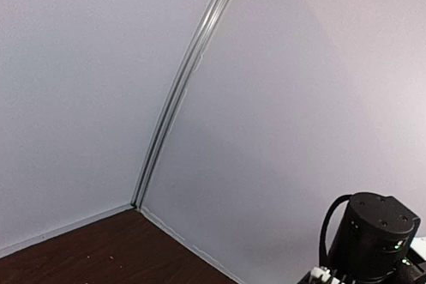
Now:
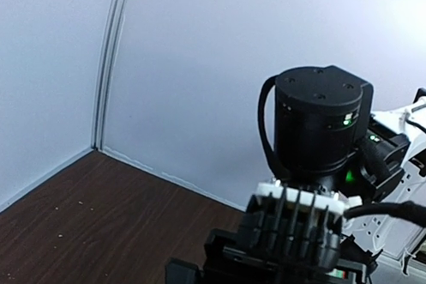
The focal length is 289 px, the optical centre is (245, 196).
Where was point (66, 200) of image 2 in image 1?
[99, 251]
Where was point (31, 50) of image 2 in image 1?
[96, 105]
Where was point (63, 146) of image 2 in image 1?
[105, 197]
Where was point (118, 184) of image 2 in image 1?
[150, 248]
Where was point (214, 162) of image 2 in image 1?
[244, 247]
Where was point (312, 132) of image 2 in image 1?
moved
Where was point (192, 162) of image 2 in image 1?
[223, 242]
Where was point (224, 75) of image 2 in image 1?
[269, 168]
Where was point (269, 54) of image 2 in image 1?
[314, 157]
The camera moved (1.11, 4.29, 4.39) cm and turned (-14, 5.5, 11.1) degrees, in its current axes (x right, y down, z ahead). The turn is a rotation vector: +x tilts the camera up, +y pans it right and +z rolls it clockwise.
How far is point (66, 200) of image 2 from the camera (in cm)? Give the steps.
In image 1: (99, 251)
Lens distortion: too large to triangulate
Depth ≈ 57.2 cm
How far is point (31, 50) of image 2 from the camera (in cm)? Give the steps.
In image 1: (96, 105)
Lens distortion: too large to triangulate
Depth ≈ 42.5 cm
